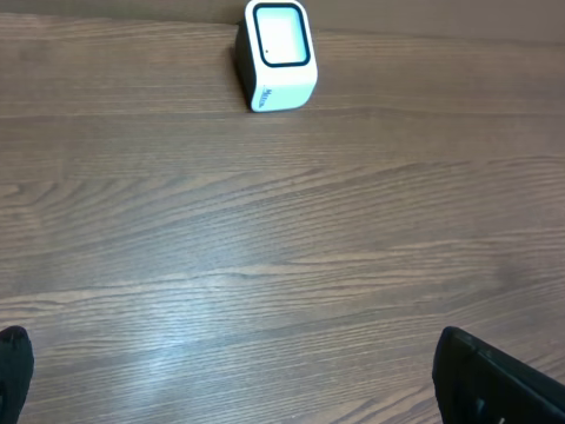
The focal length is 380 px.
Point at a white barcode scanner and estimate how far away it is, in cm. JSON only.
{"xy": [276, 59], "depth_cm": 48.4}
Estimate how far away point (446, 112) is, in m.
0.623
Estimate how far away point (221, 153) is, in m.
0.492
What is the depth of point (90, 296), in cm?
39.0
